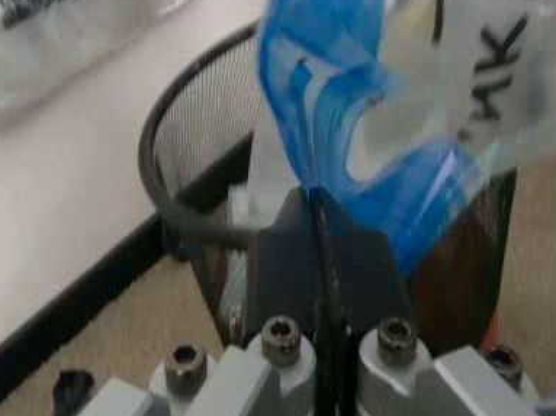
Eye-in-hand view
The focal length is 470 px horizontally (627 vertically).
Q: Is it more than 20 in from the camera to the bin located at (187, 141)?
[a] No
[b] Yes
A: a
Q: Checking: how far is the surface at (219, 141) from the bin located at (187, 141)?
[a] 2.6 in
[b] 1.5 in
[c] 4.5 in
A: b
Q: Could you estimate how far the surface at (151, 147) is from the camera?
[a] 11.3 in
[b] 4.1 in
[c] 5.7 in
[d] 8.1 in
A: a
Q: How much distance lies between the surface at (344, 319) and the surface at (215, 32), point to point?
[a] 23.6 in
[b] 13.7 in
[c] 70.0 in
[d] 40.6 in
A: a
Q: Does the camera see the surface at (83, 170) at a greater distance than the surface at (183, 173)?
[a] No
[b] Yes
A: b
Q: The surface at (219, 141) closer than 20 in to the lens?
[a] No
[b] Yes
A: b
